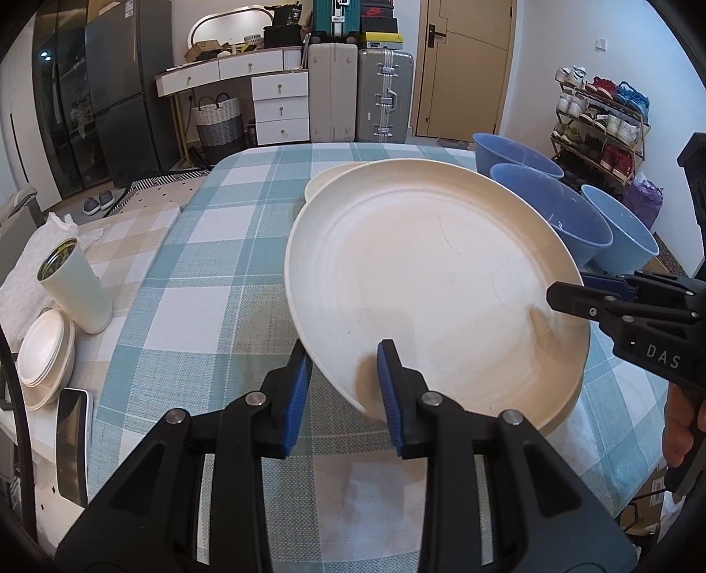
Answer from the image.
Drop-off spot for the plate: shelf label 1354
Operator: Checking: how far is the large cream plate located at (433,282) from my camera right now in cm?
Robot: 17.2 cm
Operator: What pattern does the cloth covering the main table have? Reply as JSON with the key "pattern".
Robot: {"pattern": "checked"}
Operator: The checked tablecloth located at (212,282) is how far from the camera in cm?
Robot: 28.0 cm
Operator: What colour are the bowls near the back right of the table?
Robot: Blue
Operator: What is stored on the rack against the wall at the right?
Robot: Pairs of shoes
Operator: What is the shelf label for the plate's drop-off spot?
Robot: The plate's drop-off spot is shelf label 1354.
